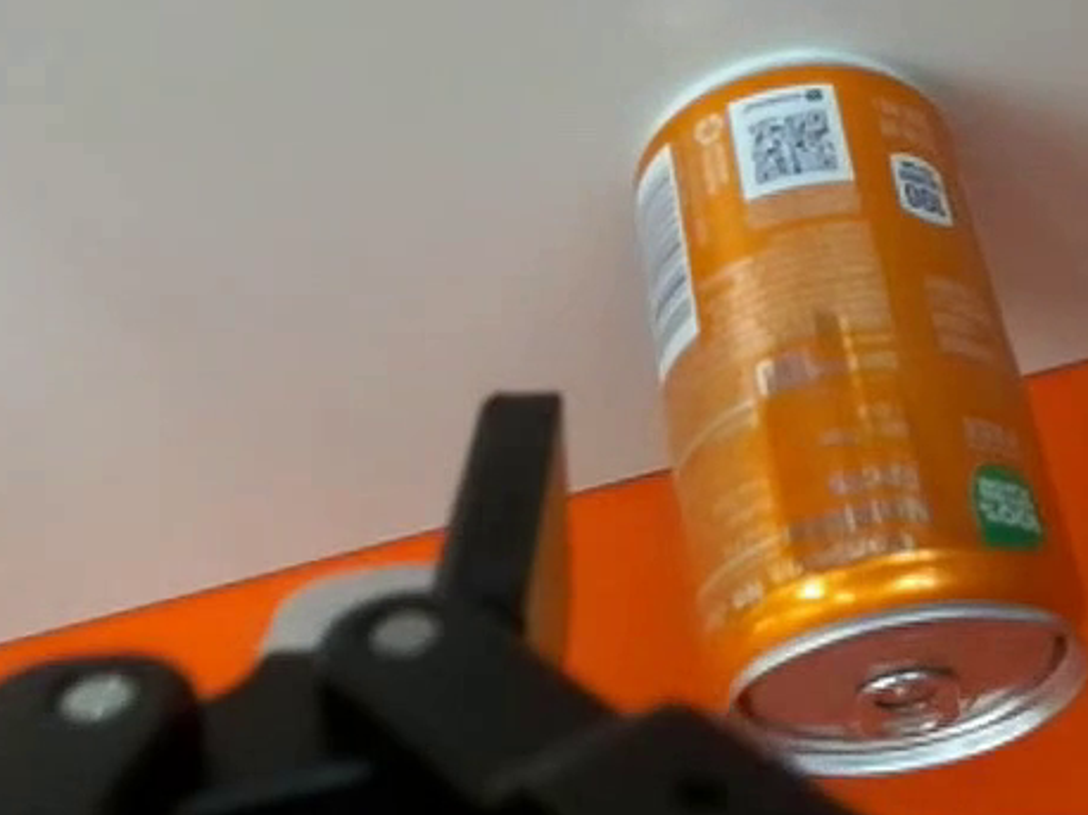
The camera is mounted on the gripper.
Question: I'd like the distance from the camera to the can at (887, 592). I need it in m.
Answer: 0.229 m

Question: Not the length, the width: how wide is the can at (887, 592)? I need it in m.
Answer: 0.053 m

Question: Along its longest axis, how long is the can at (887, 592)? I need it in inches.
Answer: 4.5 in

